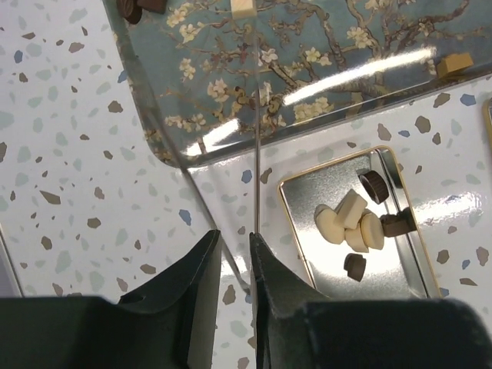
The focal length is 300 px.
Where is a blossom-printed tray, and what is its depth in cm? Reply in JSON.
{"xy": [339, 59], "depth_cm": 31.6}
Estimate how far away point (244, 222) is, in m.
0.352
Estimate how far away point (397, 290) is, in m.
0.332
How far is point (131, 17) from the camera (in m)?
0.335
